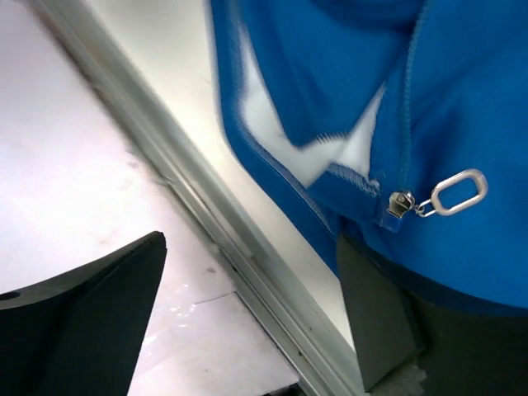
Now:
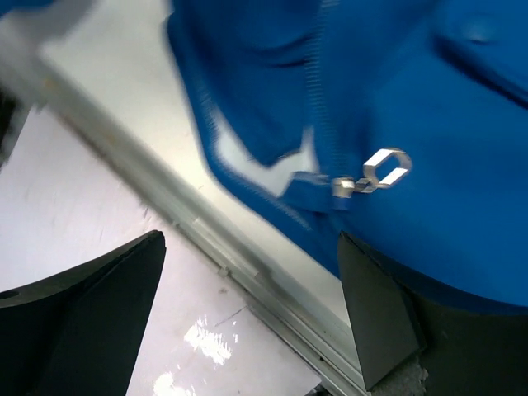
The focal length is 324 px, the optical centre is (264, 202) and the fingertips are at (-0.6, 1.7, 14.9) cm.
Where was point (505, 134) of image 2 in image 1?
out of view
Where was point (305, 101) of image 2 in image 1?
[380, 84]
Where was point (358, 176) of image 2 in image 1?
[419, 196]
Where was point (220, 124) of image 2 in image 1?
[252, 79]
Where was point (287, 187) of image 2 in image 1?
[317, 178]
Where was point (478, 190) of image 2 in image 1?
out of view
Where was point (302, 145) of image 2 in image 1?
[352, 131]
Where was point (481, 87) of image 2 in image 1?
out of view
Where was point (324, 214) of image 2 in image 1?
[357, 223]
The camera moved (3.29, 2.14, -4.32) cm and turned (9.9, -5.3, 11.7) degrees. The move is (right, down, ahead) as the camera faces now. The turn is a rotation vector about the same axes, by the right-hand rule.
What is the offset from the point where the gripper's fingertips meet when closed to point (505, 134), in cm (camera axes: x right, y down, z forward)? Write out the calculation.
Same point in image 1: out of view, so can't triangulate
Depth ≈ 16.2 cm
Right of the camera ≈ 12.3 cm
Down from the camera ≈ -3.5 cm
Offset = (right, down, depth) − fingertips = (12.3, -3.5, 16.2) − (-0.6, 1.7, 14.9) = (12.9, -5.2, 1.3) cm
Would the fingertips close on that exact spot? no
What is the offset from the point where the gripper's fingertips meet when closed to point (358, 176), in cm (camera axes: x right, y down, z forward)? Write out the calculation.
Same point in image 1: (419, 196)
Lens distortion: small
Corrected for the turn = (419, 196) rotated by (-9.9, 5.3, -11.7) degrees = (459, 217)
Shift in x = 459 − 358 = 101 px
Pixels from centre = 459 − 264 = 195 px
Depth = (focal length × move right − pixels from centre × move ahead) ÷ shift = (324 × 3.29 − 195 × (-4.32)) ÷ 101 = (1065.96 − (-842.4)) ÷ 101 = 1908.36 ÷ 101 = 18.9 cm
Right of the camera = (x − centre x) × depth ÷ focal length = (358 − 264) × 18.9 ÷ 324 = 5.5 cm
Down from the camera = (y − centre y) × depth ÷ focal length = (176 − 202) × 18.9 ÷ 324 = -1.5 cm
Offset = (right, down, depth) − fingertips = (5.5, -1.5, 18.9) − (-0.6, 1.7, 14.9) = (6.1, -3.2, 4.0) cm
Would the fingertips close on that exact spot? no
